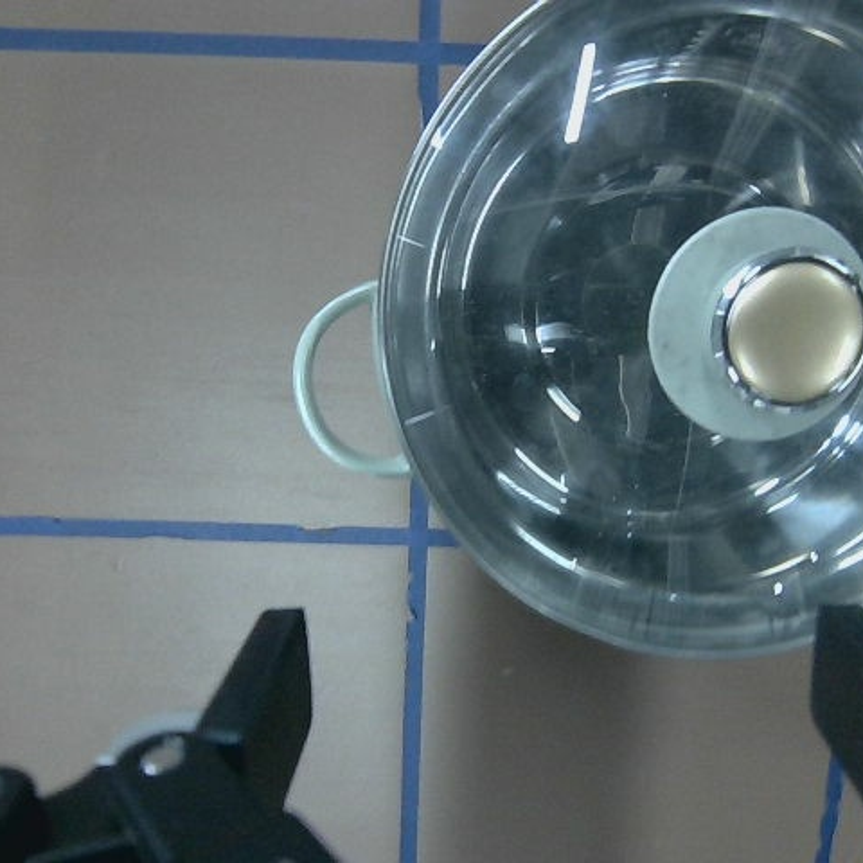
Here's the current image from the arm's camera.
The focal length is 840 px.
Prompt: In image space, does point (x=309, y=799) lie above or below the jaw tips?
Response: Point (x=309, y=799) appears below the jaw tips in the image.

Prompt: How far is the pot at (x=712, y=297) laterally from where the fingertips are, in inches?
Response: For the pot at (x=712, y=297): 1.9 in right.

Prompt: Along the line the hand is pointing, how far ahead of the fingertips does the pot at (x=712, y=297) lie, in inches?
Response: Something like 4.0 in.

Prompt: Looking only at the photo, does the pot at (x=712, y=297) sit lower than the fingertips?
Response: No.

